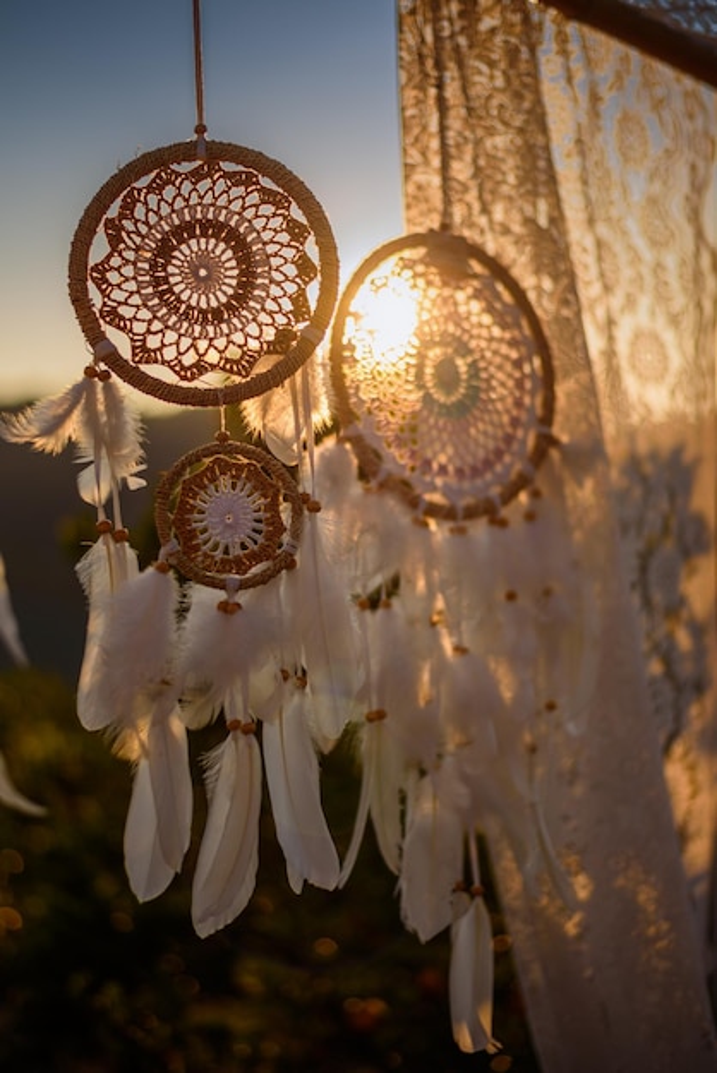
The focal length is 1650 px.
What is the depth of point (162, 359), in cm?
102.3
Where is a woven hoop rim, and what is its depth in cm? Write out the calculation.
Location: (352, 417)
Opposite edges: (421, 232), (462, 520)
Size in pixels = √((462 - 421)² + (520 - 232)²) = 291 px
Actual size ≈ 19.8 cm
Distance from the camera = focal length · actual size / size in pixels = 1650 · 19.8 / 291 = 112.3 cm
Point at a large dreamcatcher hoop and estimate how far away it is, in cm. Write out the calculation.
Location: (441, 376)
Opposite edges: (407, 235), (475, 516)
Size in pixels = √((475 - 407)² + (516 - 235)²) = 289 px
Actual size ≈ 19.9 cm
Distance from the camera = focal length · actual size / size in pixels = 1650 · 19.9 / 289 = 113.6 cm
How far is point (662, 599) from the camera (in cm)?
119.7
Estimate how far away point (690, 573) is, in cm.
120.5
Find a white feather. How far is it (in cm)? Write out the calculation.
Location: (323, 633)
Opposite edges: (307, 515), (338, 736)
Size in pixels = √((338 - 307)² + (736 - 515)²) = 223 px
Actual size ≈ 14.2 cm
Distance from the camera = focal length · actual size / size in pixels = 1650 · 14.2 / 223 = 105.1 cm
